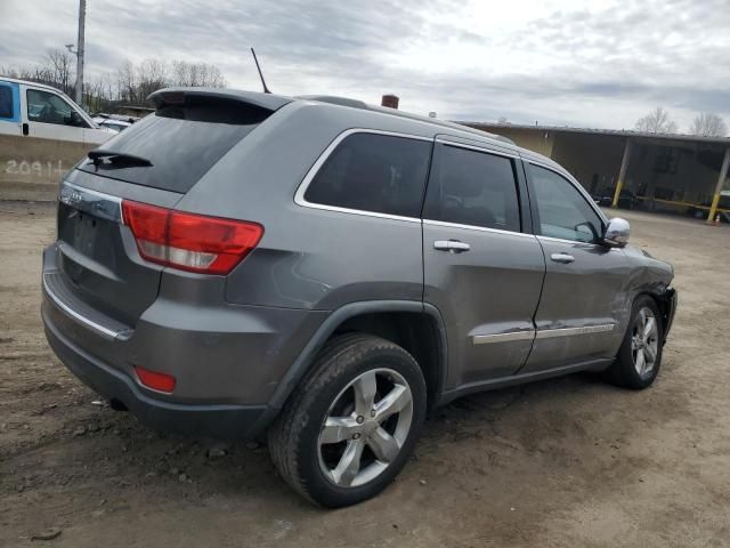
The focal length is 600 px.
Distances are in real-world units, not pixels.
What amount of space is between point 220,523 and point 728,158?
34.1 m

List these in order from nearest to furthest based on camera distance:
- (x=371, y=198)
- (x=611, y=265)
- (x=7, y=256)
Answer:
(x=371, y=198) → (x=611, y=265) → (x=7, y=256)

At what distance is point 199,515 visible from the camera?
106 inches

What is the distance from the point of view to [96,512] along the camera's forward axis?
264cm

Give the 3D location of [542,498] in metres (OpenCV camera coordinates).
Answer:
(0.93, 1.18, 3.14)

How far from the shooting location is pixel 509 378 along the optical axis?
368 cm

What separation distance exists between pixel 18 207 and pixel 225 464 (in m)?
9.24

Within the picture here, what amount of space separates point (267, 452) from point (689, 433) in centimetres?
291

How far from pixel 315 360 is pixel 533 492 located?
147 centimetres

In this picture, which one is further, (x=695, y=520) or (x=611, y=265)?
(x=611, y=265)

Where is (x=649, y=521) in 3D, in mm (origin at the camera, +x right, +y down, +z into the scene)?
(1441, 1250, 3021)

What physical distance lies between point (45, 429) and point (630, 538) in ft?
10.1

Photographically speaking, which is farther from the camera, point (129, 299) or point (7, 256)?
point (7, 256)

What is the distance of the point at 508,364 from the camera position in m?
3.58

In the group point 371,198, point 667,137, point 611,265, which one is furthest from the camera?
point 667,137

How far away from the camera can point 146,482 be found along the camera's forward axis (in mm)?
2920

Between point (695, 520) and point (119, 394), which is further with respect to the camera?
point (695, 520)

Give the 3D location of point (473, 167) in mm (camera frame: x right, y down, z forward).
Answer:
(621, -608, 3404)

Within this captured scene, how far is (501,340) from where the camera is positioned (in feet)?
11.3

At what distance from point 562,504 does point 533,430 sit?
0.87 metres

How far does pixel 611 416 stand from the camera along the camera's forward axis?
4332 mm

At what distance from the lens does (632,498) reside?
3229 millimetres

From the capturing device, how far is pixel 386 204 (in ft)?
9.43
